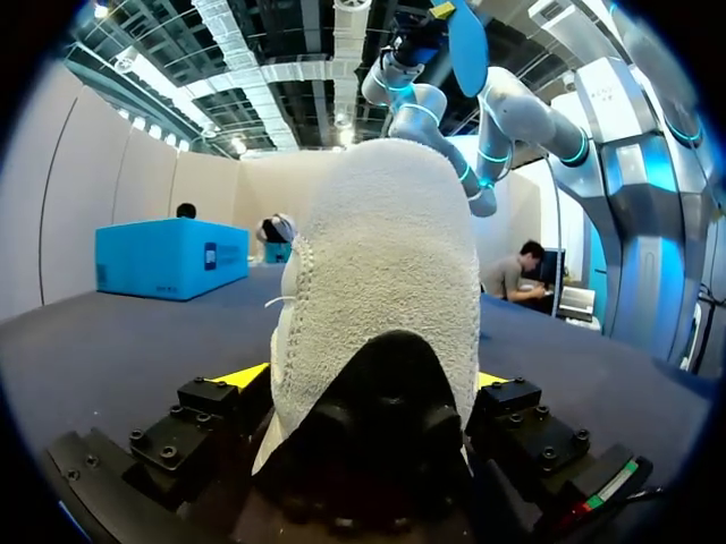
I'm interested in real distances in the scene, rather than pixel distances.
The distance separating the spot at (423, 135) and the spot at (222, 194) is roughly 2.519 m.
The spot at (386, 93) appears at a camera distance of 0.444 m.
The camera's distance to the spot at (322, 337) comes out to 0.052 m.
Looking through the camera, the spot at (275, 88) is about 3.697 m away.
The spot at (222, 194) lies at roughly 2.223 m from the camera.
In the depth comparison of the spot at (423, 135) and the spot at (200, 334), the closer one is the spot at (200, 334).
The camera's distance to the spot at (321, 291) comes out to 0.054 m.
